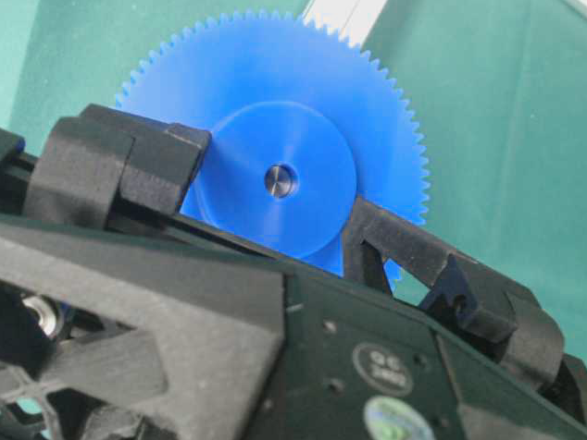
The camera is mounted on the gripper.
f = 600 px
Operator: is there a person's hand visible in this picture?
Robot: no, there isn't
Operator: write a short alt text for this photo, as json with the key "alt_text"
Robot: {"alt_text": "a black robot gripper over a round blue toothed part on a green surface"}
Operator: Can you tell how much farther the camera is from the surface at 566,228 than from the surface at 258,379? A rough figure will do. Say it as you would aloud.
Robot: twenty-six centimetres
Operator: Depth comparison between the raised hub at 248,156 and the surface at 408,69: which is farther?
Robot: the surface at 408,69
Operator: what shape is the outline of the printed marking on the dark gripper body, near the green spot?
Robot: round, like a circle
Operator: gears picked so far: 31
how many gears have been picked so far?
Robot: 31 gears
